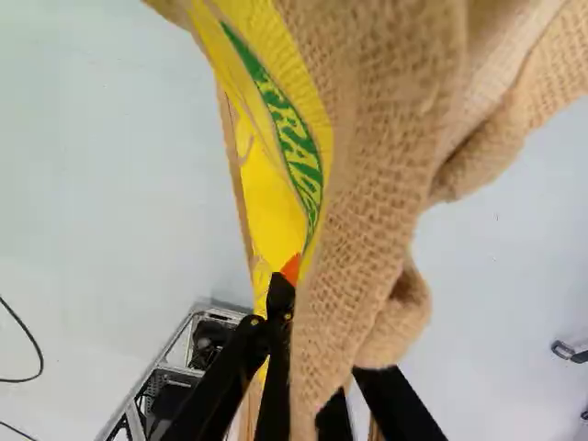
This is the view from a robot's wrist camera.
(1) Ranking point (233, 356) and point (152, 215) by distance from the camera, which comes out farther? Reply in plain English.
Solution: Comparing how far point (233, 356) and point (152, 215) are from the camera, the farther is point (152, 215).
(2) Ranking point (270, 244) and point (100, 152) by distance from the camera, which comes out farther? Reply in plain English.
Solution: Comparing how far point (270, 244) and point (100, 152) are from the camera, the farther is point (100, 152).
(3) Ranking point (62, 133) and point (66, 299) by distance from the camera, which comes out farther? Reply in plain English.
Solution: Comparing how far point (62, 133) and point (66, 299) are from the camera, the farther is point (66, 299).
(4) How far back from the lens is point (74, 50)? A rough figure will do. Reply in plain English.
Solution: The distance between the lens and point (74, 50) is 0.61 m.
